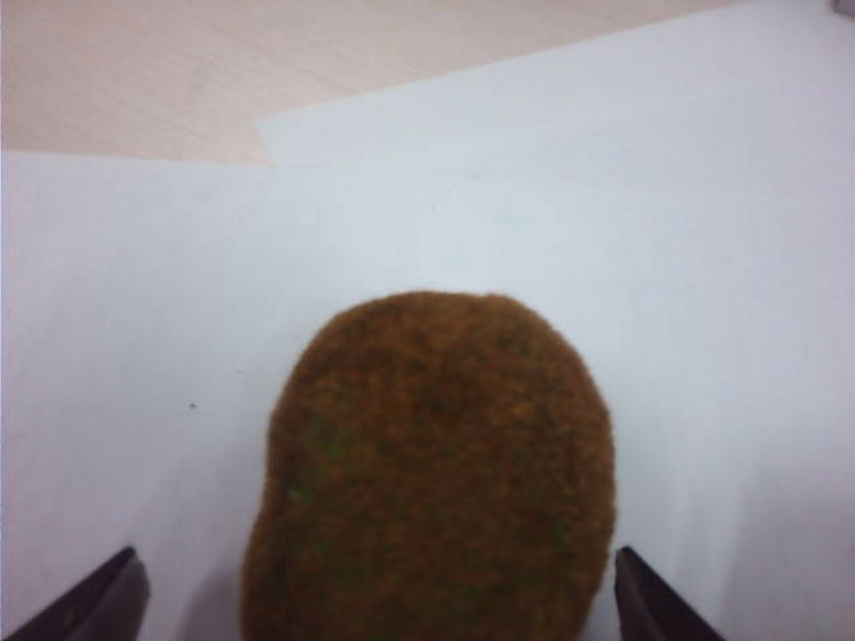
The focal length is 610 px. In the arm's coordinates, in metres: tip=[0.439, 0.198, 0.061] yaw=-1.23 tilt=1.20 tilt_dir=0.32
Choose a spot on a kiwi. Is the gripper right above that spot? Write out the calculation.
Kiwi: at (437, 501)
Going straight down, the gripper lands at: (378, 554)
Offset right in the picture ≈ 0.008 m
Offset up in the picture ≈ 0.002 m
Picture right, in the arm's axes = (cos(yaw), sin(yaw)) = (cos(-1.23), sin(-1.23)) = (0.334, -0.942)
Picture up, in the arm's axes = (-sin(yaw), cos(yaw)) = (0.942, 0.334)
Move = offset right × picture right + offset up × picture up = 0.008 × (0.334, -0.942) + 0.002 × (0.942, 0.334) = (0.005, -0.007) m
Goal = tip + move = (0.439, 0.198) + (0.005, -0.007) = (0.444, 0.191) m
Distance to move = √(0.005² + (-0.007)²) = 0.009 m
Lined up (within 0.02 m)? 0.009 < 0.02, so yes
